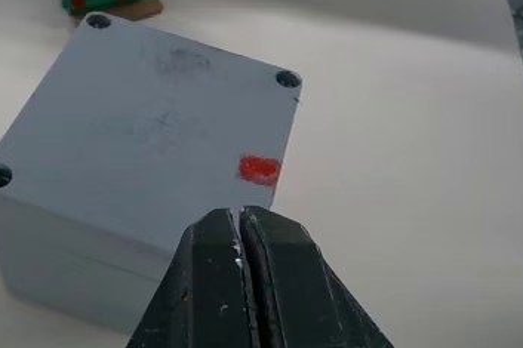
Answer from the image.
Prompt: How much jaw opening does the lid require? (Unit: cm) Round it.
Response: I'd put it at 7 cm.

